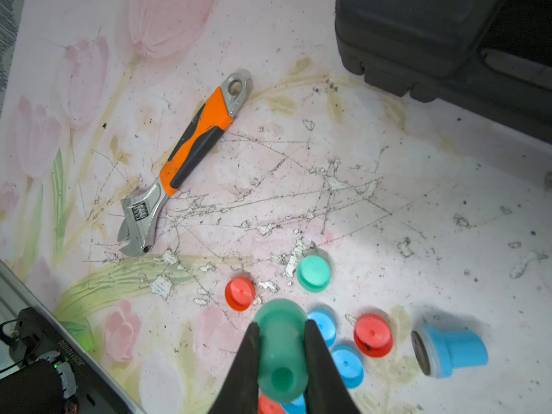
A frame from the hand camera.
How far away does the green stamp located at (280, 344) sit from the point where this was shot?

That's 79 mm.

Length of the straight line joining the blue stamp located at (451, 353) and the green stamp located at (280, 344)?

Around 126 mm.

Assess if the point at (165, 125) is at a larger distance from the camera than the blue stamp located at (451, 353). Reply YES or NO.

YES

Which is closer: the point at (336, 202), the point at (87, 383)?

Closer: the point at (336, 202)

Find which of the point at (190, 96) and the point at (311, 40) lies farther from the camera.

The point at (190, 96) is more distant.

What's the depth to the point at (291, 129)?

189 mm, roughly.

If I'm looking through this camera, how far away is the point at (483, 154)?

Roughly 147 mm.

